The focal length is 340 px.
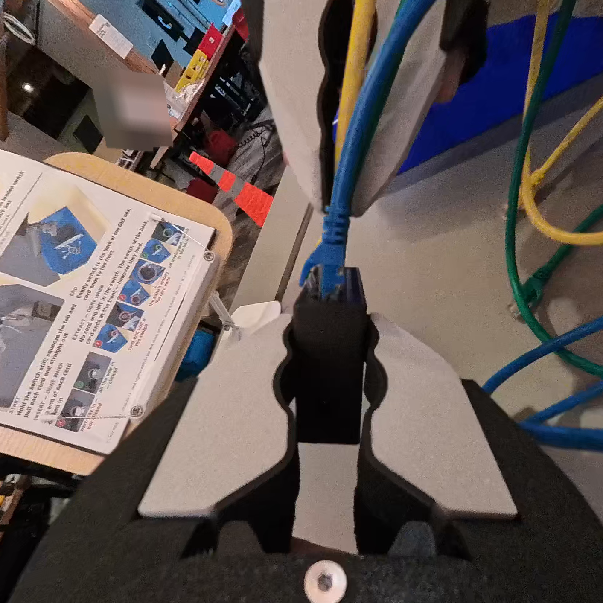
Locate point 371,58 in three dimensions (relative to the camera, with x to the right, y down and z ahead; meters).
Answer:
(0.024, -0.078, 0.122)

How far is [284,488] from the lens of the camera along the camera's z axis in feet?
0.224

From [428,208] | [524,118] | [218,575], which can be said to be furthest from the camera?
[428,208]

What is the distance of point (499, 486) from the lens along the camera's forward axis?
59 millimetres

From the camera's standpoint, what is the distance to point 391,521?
6.6cm

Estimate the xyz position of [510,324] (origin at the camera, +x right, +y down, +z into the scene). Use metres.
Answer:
(0.154, 0.018, 0.238)

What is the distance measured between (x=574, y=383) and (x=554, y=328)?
0.131 feet

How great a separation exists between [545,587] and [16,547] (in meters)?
2.567

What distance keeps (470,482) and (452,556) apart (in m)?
0.013

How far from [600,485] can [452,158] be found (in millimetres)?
334

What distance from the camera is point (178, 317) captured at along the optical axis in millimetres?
398

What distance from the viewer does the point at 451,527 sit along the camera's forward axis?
5.4 centimetres

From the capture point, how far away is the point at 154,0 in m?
5.199

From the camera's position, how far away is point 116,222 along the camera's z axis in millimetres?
445

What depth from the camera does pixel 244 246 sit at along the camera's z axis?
114.73 inches

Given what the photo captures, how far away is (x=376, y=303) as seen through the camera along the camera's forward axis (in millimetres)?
363

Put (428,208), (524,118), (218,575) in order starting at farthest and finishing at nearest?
(428,208) → (524,118) → (218,575)

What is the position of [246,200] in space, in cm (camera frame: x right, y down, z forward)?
(-28.9, -53.7, 203.1)

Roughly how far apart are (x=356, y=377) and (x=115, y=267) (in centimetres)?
39.2

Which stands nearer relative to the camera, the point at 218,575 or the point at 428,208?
the point at 218,575
